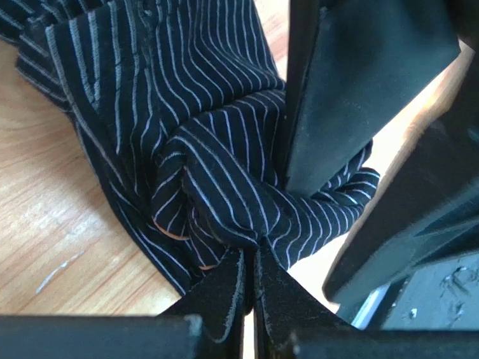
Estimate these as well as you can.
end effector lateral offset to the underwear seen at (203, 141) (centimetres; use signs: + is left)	1.4
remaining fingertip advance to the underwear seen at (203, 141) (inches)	0.4
